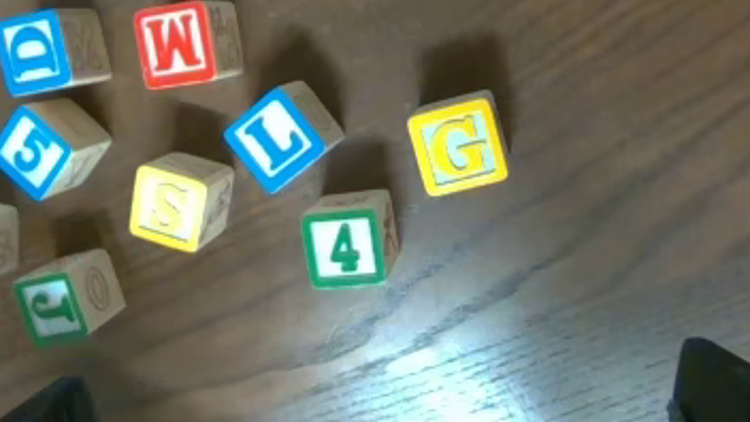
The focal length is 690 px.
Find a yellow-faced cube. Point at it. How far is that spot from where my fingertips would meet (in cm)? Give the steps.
Where the fingertips would meet: pixel (362, 412), depth ~ 9.5 cm
Yellow-faced cube: pixel (452, 126), depth ~ 24.4 cm
Ahead = object depth - fingertip depth = 24.4 - 9.5 = 14.9 cm
Right of the fingertips ~ 3.1 cm
Down from the fingertips ~ -4.6 cm
Straight-line distance = sqrt(ahead**2 + right**2 + down**2) = sqrt(14.9**2 + 3.1**2 + (-4.6)**2) = 15.9 cm
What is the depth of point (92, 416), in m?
0.095
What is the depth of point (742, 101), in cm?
25.1
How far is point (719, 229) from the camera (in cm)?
26.1
